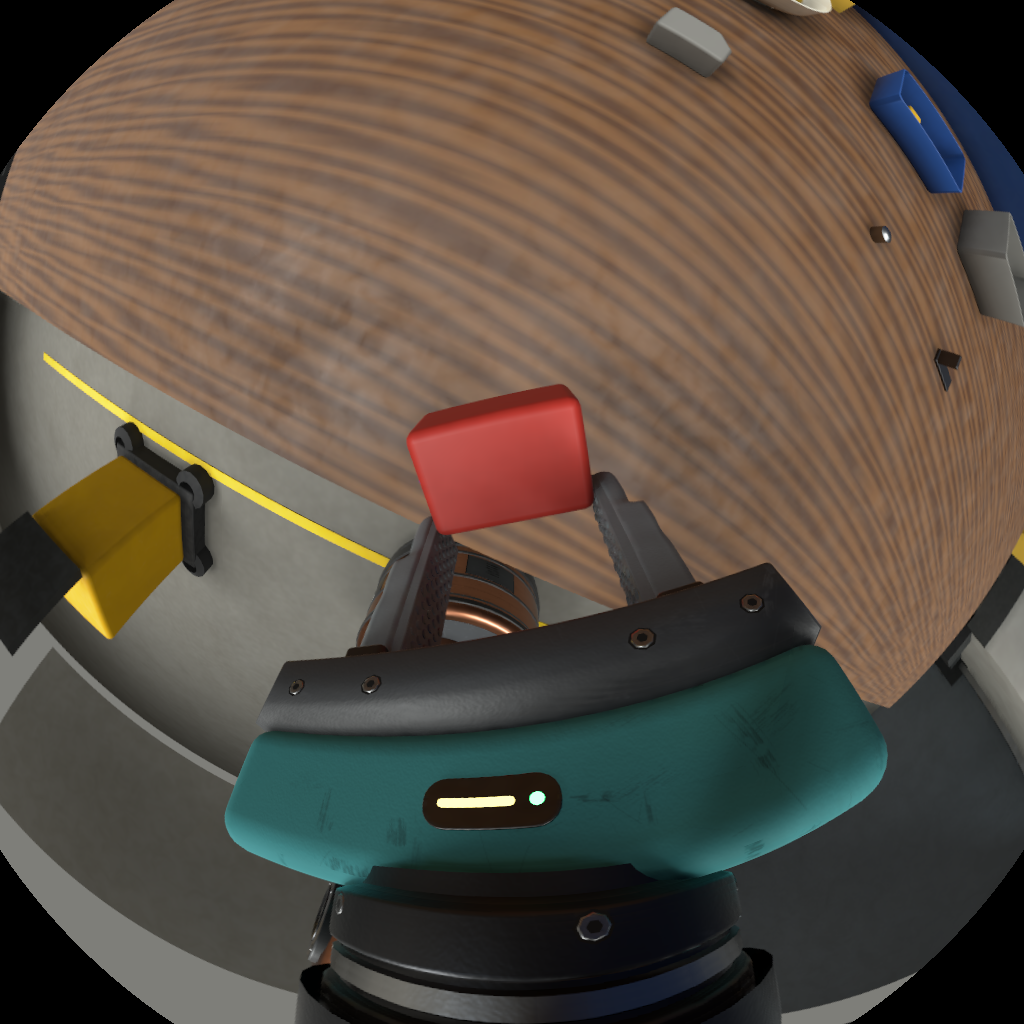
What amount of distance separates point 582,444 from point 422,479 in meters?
0.06

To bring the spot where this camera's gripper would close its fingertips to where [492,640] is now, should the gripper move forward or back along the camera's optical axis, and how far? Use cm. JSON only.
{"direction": "back", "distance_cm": 8.7}

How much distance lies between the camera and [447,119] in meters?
0.15

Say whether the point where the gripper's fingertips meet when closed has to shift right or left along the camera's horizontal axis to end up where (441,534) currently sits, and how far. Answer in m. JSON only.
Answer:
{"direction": "left", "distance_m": 0.031}

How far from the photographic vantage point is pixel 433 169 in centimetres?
17.7

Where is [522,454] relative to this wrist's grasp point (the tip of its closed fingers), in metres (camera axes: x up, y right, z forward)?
(0.020, 0.000, -0.032)

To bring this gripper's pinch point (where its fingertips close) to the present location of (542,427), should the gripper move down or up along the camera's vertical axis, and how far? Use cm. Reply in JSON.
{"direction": "up", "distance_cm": 2.8}

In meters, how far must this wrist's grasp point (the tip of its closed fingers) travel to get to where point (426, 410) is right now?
0.15

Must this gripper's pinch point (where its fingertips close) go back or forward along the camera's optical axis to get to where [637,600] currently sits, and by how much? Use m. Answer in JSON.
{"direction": "back", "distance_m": 0.065}

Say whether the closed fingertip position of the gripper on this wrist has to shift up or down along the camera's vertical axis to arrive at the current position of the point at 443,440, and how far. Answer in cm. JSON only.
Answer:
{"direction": "up", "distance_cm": 2.5}

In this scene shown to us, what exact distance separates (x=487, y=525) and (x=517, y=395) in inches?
1.93

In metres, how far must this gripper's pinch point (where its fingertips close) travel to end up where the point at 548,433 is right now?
0.04

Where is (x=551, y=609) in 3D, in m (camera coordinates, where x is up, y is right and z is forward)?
(-0.407, 0.165, 1.503)

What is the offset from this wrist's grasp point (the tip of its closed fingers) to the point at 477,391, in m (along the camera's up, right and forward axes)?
(0.090, -0.028, 0.109)

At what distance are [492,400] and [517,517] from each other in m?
0.04

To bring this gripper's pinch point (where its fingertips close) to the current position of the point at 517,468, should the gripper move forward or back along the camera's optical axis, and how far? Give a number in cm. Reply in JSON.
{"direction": "back", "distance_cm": 3.0}

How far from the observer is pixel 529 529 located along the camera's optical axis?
12.52 inches

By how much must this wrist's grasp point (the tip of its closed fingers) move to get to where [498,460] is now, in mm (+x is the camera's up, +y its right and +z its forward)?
(18, -8, -31)

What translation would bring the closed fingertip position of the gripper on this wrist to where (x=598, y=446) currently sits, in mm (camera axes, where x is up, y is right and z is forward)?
(53, 65, 129)

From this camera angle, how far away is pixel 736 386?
0.25 metres
